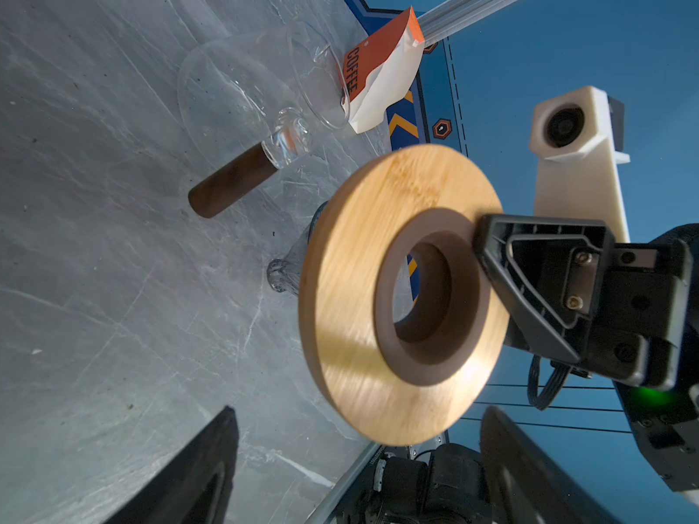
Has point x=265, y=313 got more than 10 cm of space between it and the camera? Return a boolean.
True
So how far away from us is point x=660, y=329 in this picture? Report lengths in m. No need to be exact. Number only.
0.12
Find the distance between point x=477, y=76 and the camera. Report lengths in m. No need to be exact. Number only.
0.63
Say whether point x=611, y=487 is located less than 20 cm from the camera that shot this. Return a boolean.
False
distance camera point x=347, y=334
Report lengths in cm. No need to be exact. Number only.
9
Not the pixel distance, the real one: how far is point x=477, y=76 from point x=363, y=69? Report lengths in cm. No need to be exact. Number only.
32
